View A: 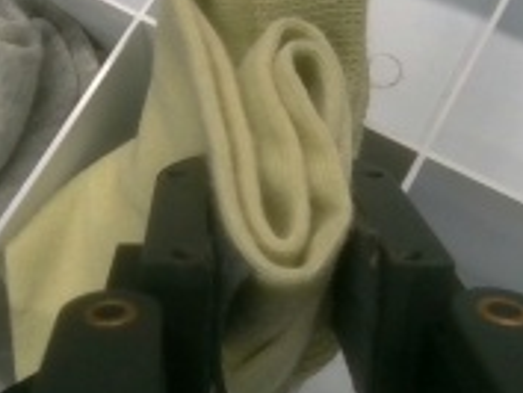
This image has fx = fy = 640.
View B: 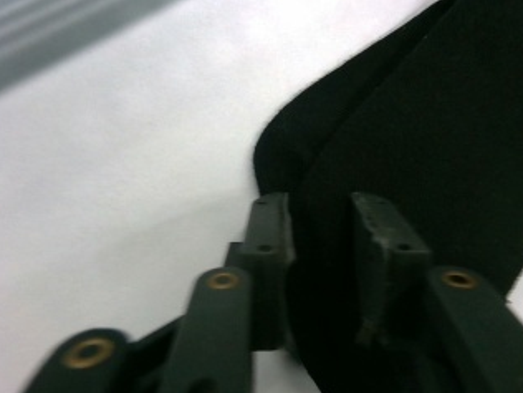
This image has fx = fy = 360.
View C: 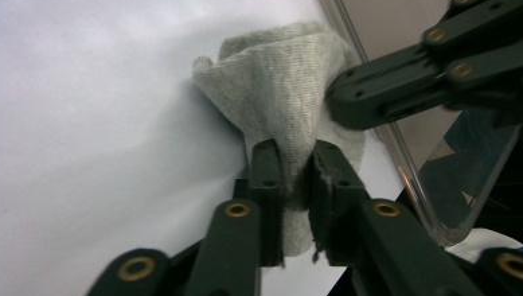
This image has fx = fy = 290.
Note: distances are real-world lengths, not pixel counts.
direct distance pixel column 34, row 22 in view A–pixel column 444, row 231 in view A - 10.1 centimetres
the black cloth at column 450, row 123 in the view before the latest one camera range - 11.4 centimetres
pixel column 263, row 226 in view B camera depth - 8.0 centimetres
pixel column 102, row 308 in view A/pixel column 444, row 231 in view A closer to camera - Pixel column 102, row 308 in view A
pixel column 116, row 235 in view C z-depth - 10.1 centimetres
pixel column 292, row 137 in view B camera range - 9.7 centimetres
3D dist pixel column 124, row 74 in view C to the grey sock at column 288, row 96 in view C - 6.4 centimetres
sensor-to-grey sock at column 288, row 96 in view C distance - 9.0 centimetres
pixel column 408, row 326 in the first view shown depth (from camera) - 7.3 centimetres
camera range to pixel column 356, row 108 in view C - 11.6 centimetres
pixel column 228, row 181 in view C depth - 12.6 centimetres
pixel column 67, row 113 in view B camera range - 10.4 centimetres
